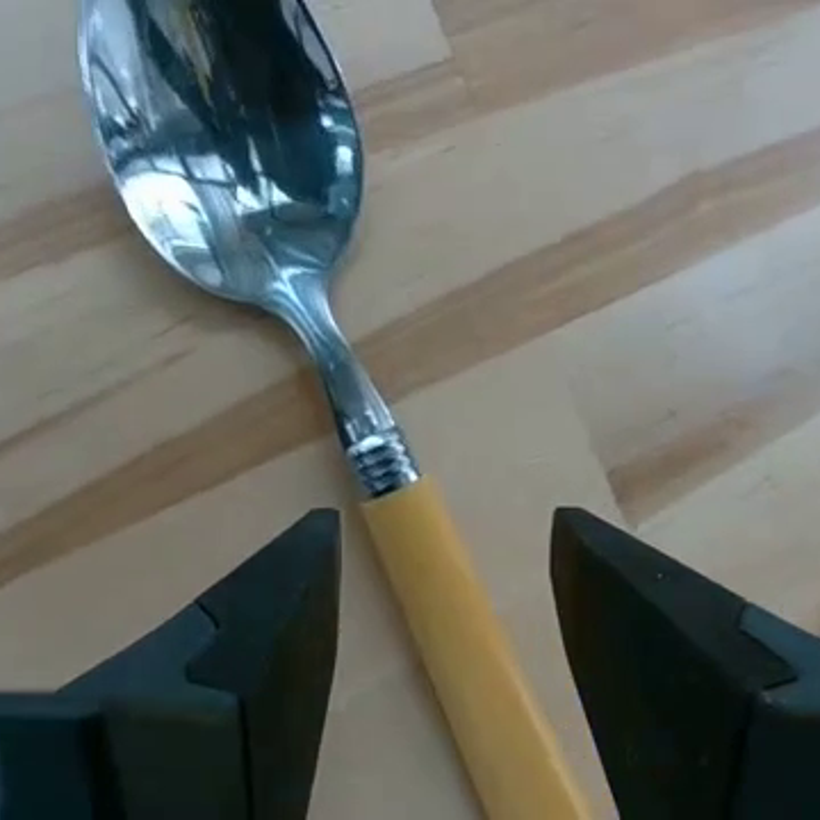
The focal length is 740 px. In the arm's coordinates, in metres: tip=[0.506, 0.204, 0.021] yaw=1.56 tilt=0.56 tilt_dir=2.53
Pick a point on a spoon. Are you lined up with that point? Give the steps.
Spoon: at (224, 115)
Where the gripper would land: (408, 538)
Offset right in the picture ≈ -0.034 m
Offset up in the picture ≈ 0.070 m
Picture right, in the arm's axes = (cos(yaw), sin(yaw)) = (cos(1.56), sin(1.56)) = (0.011, 1.000)
Picture up, in the arm's axes = (-sin(yaw), cos(yaw)) = (-1.000, 0.011)
Move = offset right * picture right + offset up * picture up = -0.034 * (0.011, 1.000) + 0.070 * (-1.000, 0.011) = (-0.070, -0.033) m
New position = tip + move = (0.506, 0.204) + (-0.070, -0.033) = (0.436, 0.171) m
Length of the move = sqrt((-0.070)^2 + (-0.033)^2) = 0.077 m
Lined up (within 0.02 m)? 0.077 >= 0.02, so no
